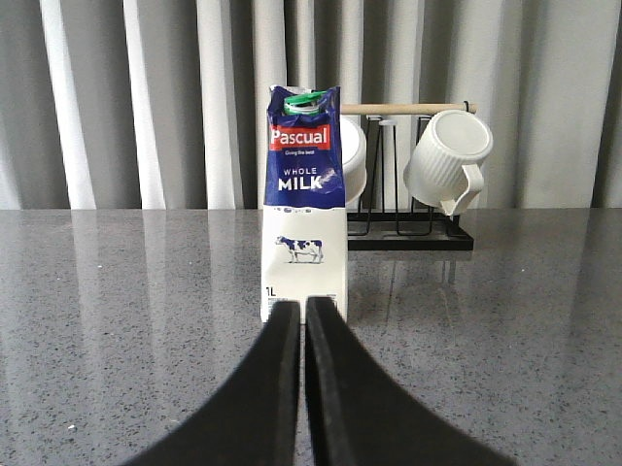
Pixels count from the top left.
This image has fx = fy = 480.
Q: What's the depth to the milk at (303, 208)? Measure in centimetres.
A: Looks like 37.3 centimetres.
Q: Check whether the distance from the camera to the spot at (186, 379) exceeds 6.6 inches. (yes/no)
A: Yes
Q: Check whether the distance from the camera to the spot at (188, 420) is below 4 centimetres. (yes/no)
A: No
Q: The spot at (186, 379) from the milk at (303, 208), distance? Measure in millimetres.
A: Approximately 152 millimetres.
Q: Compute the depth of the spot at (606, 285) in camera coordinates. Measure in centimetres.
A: It's 49.9 centimetres away.
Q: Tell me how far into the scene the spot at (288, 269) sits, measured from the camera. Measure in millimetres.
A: About 377 millimetres.
